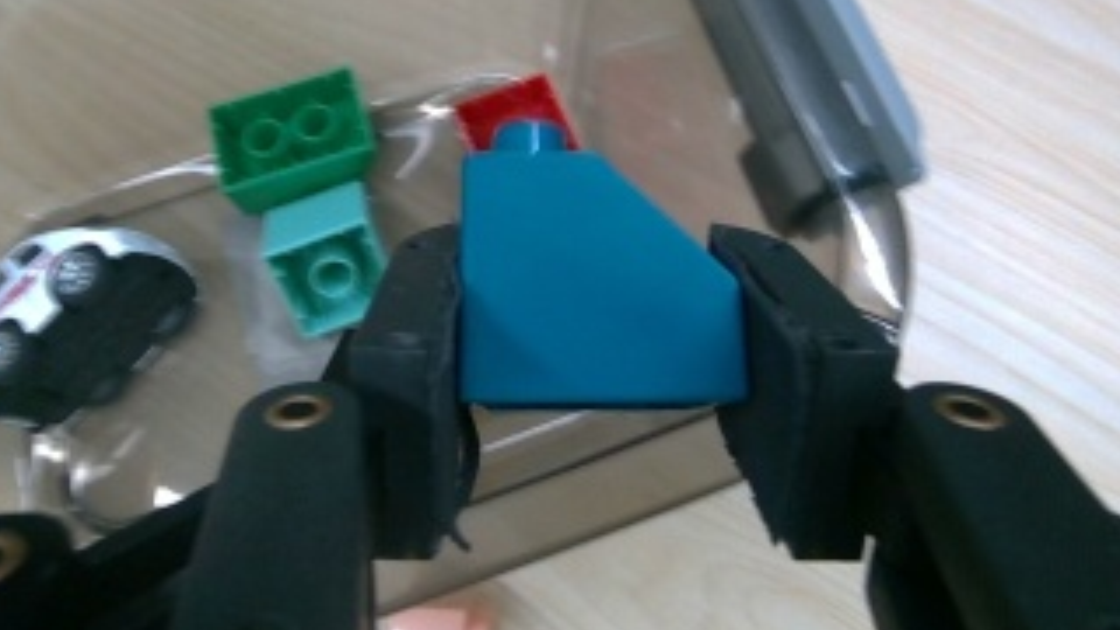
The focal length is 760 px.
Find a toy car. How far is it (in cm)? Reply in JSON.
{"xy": [64, 323], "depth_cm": 20.4}
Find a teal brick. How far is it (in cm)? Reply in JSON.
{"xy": [320, 243], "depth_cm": 22.5}
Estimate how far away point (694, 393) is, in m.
0.08
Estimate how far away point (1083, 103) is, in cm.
26.3
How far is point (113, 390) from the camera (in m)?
0.24
